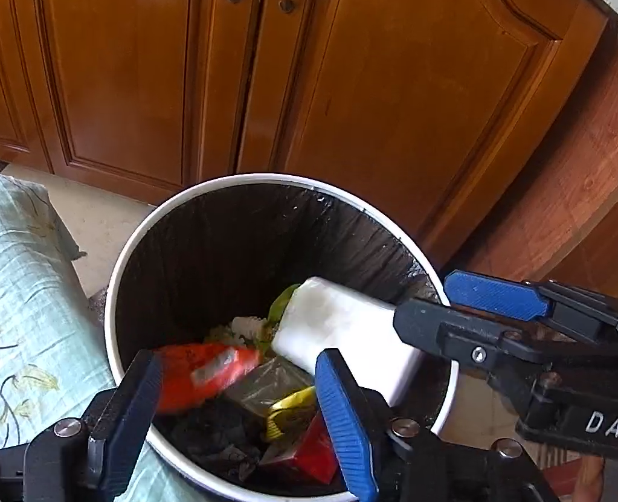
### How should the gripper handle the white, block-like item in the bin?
Grip it gently by its edges.

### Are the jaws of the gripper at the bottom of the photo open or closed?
The gripper is open.

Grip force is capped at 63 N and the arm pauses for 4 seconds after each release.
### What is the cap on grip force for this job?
63 N

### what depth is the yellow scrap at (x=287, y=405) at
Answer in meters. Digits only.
0.204

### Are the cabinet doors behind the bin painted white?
No, they are brown.

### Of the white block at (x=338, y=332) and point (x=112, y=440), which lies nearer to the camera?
point (x=112, y=440)

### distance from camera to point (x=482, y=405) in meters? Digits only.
0.766

